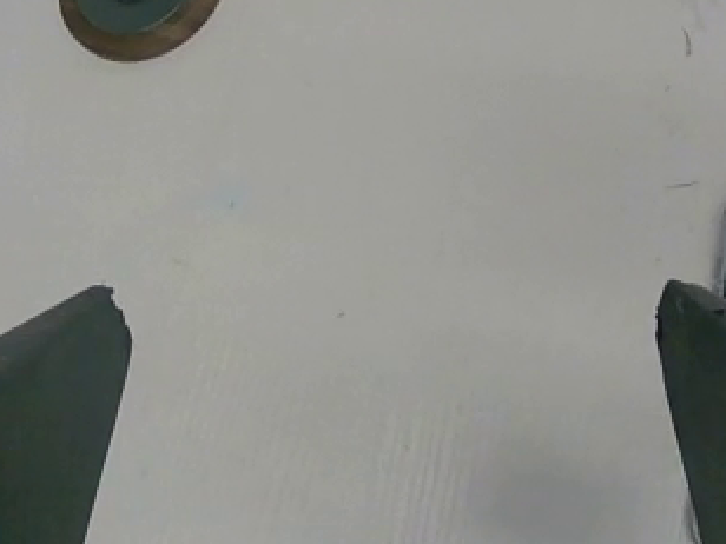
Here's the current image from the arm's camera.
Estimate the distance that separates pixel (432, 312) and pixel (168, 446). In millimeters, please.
Close to 132 millimeters.
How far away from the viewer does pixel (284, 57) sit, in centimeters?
About 45 centimeters.
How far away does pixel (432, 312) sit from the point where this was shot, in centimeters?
Somewhere near 41 centimeters.
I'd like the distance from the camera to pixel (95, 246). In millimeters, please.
453 millimeters.
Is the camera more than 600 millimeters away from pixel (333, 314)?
No.
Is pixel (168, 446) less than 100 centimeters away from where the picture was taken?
Yes.
